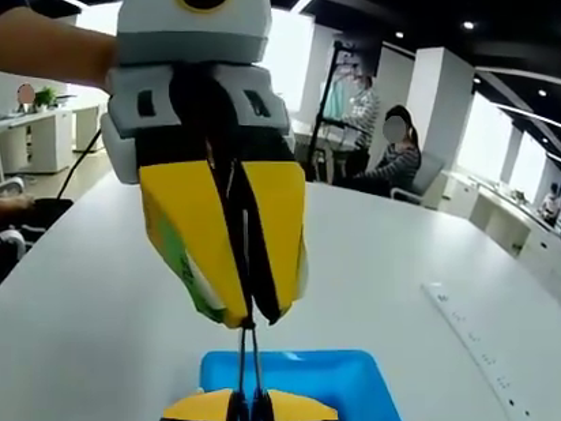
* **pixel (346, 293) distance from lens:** 0.34 m.
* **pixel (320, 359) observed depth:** 0.18 m.
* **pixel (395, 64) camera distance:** 4.03 m.
